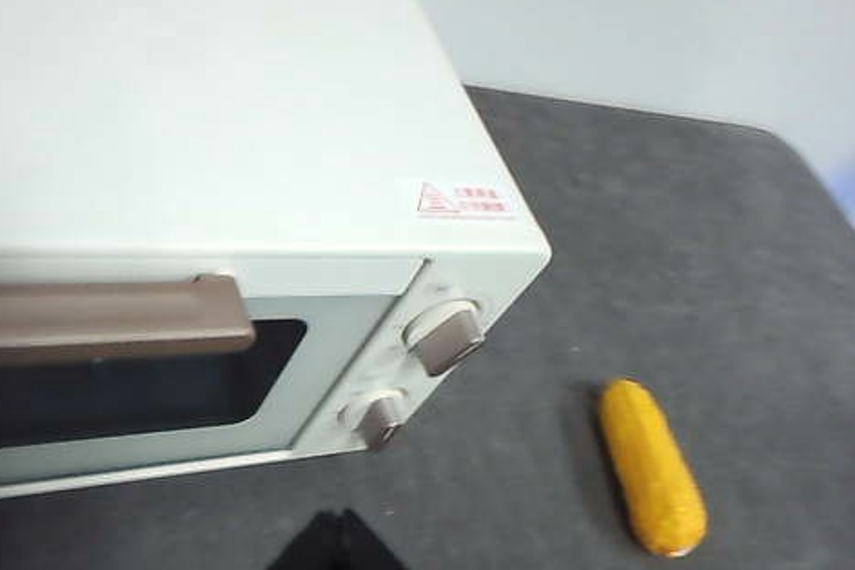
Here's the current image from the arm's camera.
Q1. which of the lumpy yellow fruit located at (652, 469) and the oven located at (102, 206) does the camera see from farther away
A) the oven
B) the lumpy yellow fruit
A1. B

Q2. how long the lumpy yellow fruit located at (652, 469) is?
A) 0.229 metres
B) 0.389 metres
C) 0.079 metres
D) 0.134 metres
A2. D

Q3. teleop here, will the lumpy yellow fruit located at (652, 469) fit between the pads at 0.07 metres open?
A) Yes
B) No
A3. A

